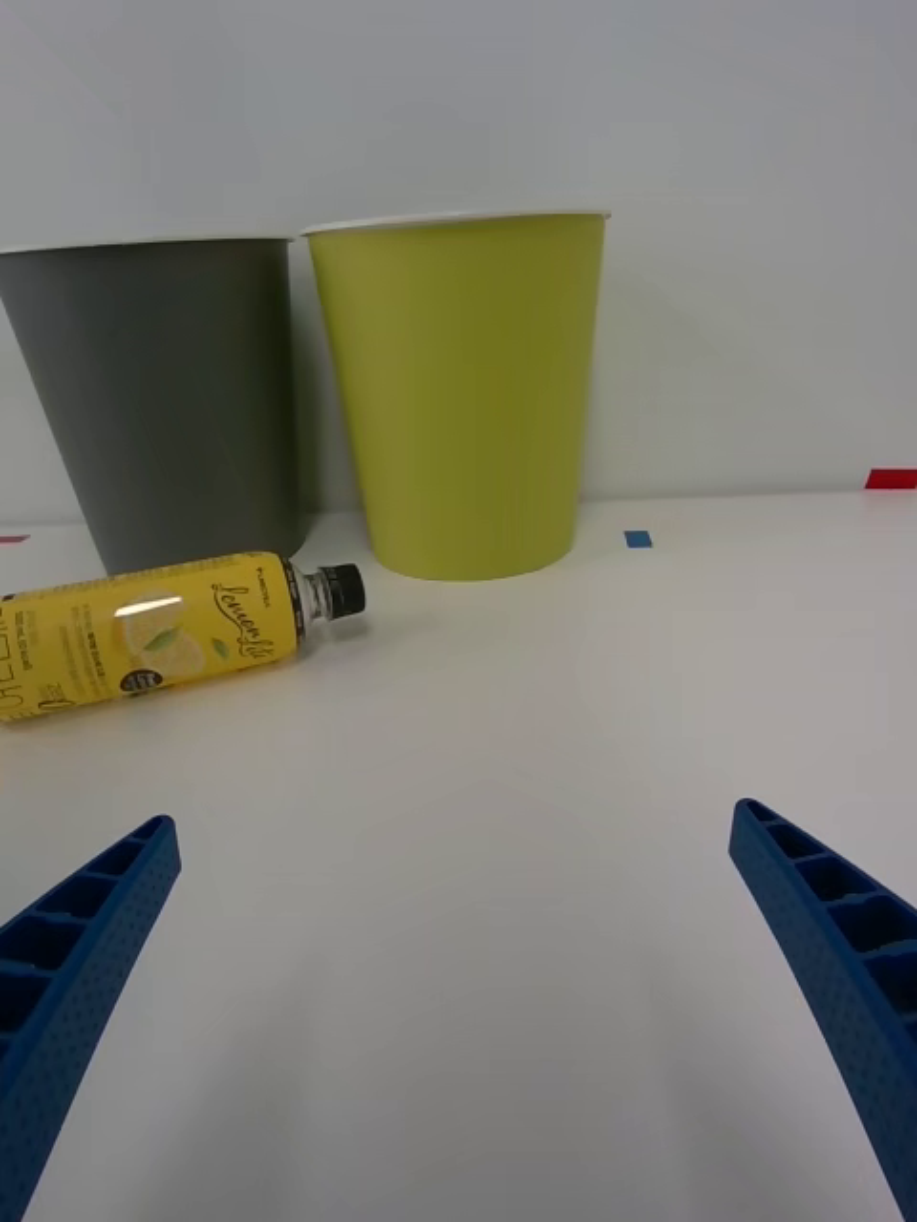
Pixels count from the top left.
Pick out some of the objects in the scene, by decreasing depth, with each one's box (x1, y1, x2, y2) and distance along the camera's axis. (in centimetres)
1. dark gray bucket: [0, 239, 304, 573], 47.3 cm
2. yellow-green bucket: [308, 212, 606, 580], 45.4 cm
3. yellow bottle: [0, 552, 365, 722], 37.0 cm

